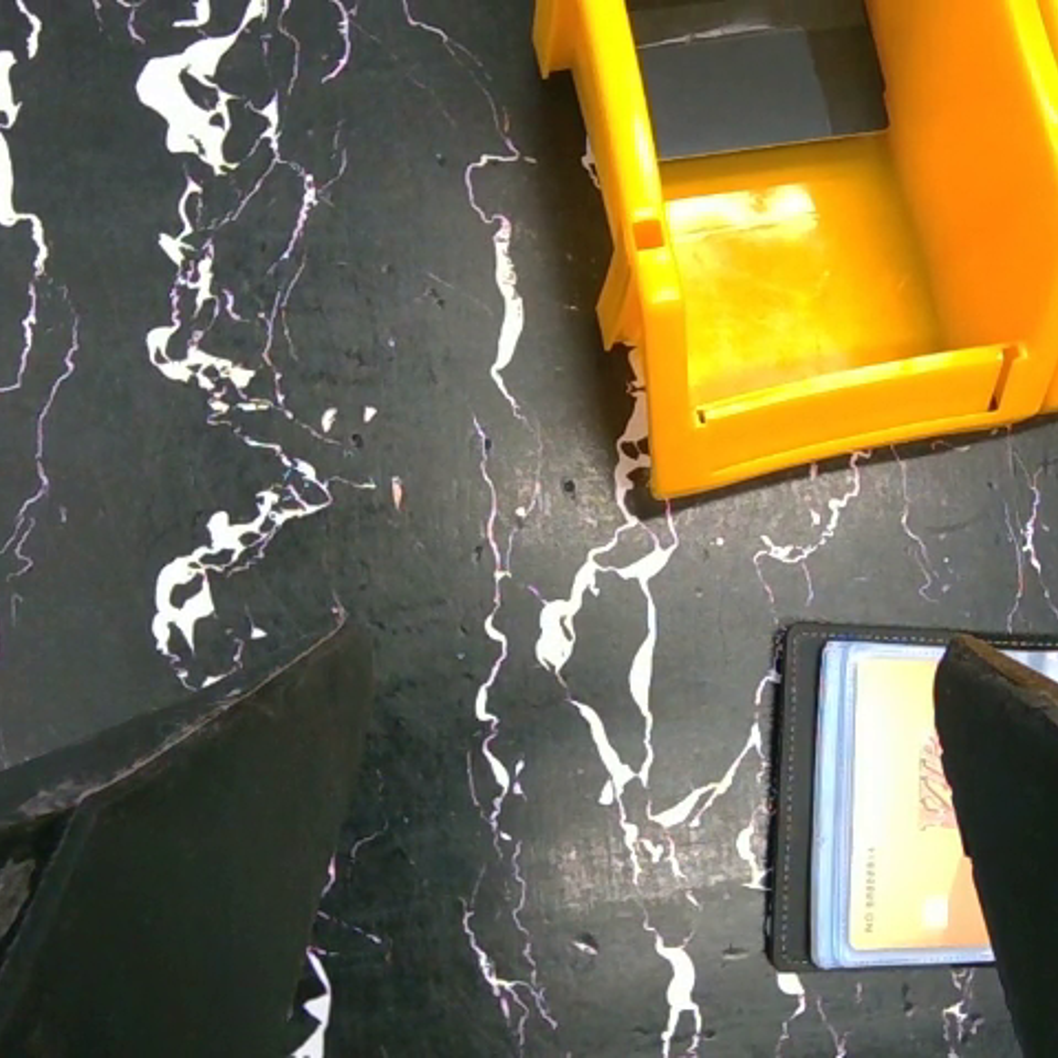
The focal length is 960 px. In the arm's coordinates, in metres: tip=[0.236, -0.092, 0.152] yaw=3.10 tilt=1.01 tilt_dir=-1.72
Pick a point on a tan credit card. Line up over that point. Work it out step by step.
Tan credit card: at (915, 909)
Going straight down, the gripper lands at: (572, 652)
Offset right in the picture ≈ 0.103 m
Offset up in the picture ≈ -0.076 m
Picture right, in the arm's axes = (cos(yaw), sin(yaw)) = (cos(3.10), sin(3.10)) = (-0.999, 0.042)
Picture up, in the arm's axes = (-sin(yaw), cos(yaw)) = (-0.042, -0.999)
Move = offset right × picture right + offset up × picture up = 0.103 × (-0.999, 0.042) + (-0.076) × (-0.042, -0.999) = (-0.100, 0.080) m
Target = tip + move = (0.236, -0.092) + (-0.100, 0.080) = (0.136, -0.012) m
Distance to move = √((-0.100)² + 0.080²) = 0.128 m
Lined up before moving (within 0.02 m)? 0.128 ≥ 0.02, so no
